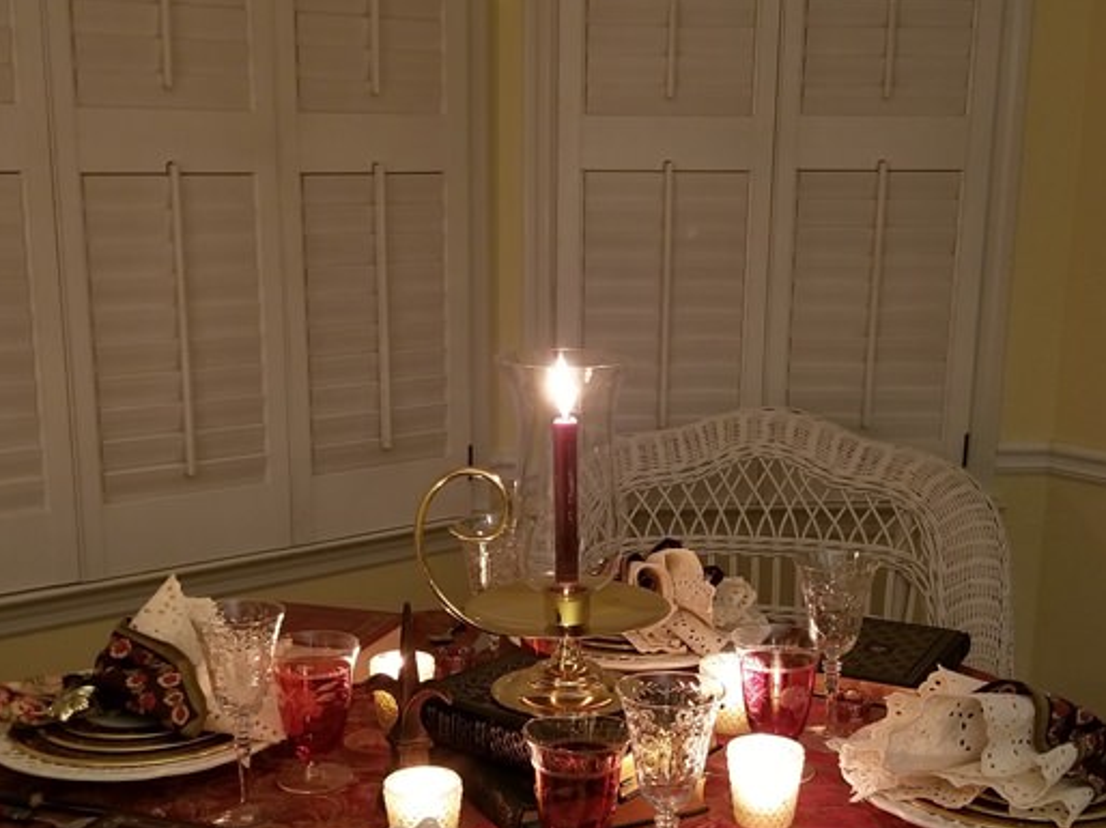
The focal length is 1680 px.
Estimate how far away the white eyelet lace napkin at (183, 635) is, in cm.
178.0
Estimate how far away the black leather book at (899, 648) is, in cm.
197.1
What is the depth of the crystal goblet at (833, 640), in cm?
178.4
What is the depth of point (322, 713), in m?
1.678
